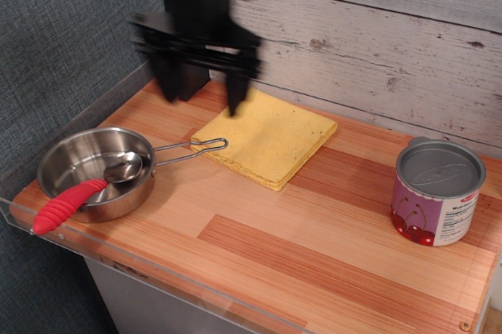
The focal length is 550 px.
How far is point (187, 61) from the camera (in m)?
0.412
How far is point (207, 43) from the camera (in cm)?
38.4
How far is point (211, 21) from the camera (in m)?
0.383
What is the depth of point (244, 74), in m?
0.399
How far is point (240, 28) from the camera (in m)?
0.392
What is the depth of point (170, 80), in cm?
43.2
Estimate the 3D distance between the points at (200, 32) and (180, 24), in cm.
1.5
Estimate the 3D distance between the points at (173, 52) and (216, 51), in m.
0.033
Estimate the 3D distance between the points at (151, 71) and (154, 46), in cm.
2.2
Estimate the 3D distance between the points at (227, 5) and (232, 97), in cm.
6.6
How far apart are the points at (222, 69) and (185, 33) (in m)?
0.035
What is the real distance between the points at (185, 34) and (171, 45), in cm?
3.1
